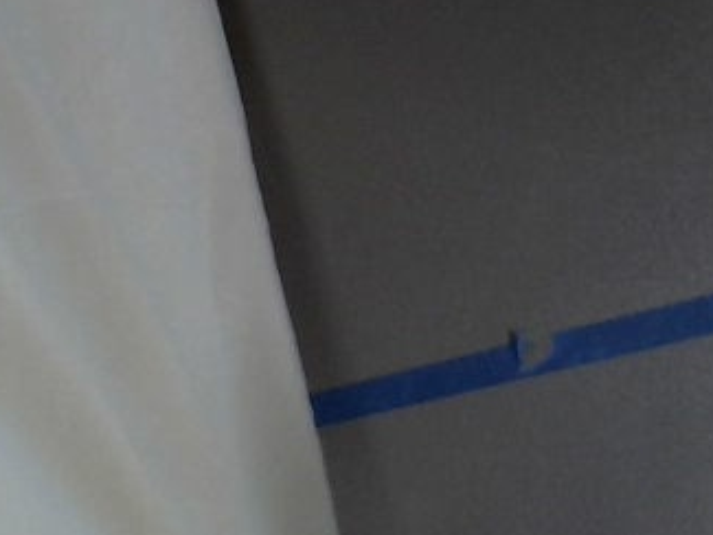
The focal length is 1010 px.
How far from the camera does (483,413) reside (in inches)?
9.99

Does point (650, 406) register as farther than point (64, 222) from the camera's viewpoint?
Yes

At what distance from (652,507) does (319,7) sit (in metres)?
0.147

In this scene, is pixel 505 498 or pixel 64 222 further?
pixel 505 498

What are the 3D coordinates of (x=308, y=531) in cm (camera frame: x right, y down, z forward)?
(-0.9, 5.1, 19.5)

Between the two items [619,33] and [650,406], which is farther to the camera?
[650,406]

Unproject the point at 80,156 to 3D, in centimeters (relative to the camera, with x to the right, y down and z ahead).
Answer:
(-6.1, -2.5, 22.2)

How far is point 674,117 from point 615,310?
4.6 centimetres

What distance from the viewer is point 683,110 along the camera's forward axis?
0.729 feet

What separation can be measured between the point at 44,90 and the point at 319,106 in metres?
0.061

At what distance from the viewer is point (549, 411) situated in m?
0.252

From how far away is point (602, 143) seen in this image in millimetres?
226

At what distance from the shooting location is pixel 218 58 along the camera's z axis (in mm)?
214

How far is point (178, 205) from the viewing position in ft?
0.712

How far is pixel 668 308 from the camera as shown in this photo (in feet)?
0.786

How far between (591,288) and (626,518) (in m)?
0.063

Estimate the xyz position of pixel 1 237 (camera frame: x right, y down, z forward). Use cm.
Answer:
(-8.3, -0.7, 23.0)

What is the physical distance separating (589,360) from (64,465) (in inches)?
4.98

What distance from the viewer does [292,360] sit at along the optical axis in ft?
0.673

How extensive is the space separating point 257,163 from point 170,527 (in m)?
0.084

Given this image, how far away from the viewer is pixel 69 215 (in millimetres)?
224
